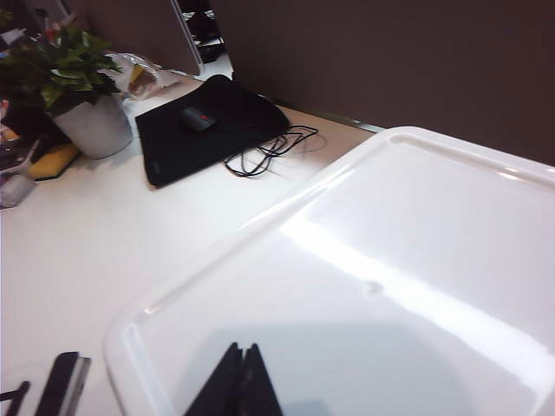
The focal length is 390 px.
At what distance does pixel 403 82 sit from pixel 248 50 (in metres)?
0.381

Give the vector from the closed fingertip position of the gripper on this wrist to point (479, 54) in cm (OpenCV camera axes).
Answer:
(22.8, -20.7, 34.6)

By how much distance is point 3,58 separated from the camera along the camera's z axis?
0.754m

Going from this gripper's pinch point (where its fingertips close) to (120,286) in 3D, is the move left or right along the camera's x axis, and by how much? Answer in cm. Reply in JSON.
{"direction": "left", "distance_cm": 21.6}

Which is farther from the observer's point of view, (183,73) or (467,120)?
(183,73)

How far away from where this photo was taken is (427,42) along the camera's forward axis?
48.2 centimetres

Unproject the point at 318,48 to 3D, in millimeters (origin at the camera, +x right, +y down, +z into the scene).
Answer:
(59, -257, 640)

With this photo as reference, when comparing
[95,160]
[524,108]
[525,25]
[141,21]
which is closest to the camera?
[525,25]

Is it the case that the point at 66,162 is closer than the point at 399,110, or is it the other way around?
the point at 399,110

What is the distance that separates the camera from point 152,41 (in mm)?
1203

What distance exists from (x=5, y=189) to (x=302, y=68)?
66.3 cm

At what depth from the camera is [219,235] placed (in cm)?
57.3

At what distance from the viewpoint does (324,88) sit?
689 mm

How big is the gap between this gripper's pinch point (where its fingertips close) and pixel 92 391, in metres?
0.419

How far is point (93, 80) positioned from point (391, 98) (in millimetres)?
560

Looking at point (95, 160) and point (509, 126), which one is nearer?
point (509, 126)

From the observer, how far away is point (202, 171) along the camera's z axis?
732 millimetres

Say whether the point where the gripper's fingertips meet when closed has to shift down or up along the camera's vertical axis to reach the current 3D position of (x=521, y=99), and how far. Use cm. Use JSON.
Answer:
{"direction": "up", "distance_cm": 15.5}

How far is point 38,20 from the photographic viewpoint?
2.163 meters

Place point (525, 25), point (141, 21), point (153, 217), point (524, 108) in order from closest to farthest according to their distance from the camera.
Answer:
point (525, 25) < point (524, 108) < point (153, 217) < point (141, 21)

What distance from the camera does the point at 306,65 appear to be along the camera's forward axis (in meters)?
0.691

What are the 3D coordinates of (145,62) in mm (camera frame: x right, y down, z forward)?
(-396, -415, 1143)

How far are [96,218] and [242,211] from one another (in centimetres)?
28.8

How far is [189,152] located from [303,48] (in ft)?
0.928

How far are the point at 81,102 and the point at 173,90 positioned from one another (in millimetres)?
364

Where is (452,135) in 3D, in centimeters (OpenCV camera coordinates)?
(23.1, -9.7, 53.9)

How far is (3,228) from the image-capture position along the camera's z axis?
0.775m
